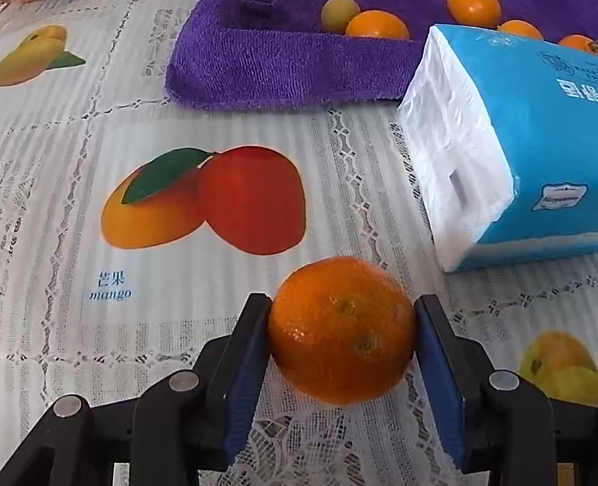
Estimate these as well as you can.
**Question:** Quick one: depth of the worktop near (23, 207)? Tell me briefly.
**Answer:** Approximately 14.6 cm.

**Question:** Would you say the spot at (346, 97) sits under 40 cm away from the camera?
**Answer:** yes

**Question:** Estimate the camera's range to the spot at (59, 132). Tell me briefly.
**Answer:** Somewhere near 16.8 cm.

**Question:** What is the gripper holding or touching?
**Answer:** It has an orange citrus fruit between its two fingers.

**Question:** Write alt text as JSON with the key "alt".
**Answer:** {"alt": "A black gripper around an orange citrus fruit on a fruit-patterned tablecloth, with a blue and white pack and a purple towel behind it."}

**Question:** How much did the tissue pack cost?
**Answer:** Can't tell from the photo.

**Question:** How far into the scene is the mandarin near (342, 329), counting from the camera? Answer in a sentence.
**Answer:** It's 9.5 cm away.

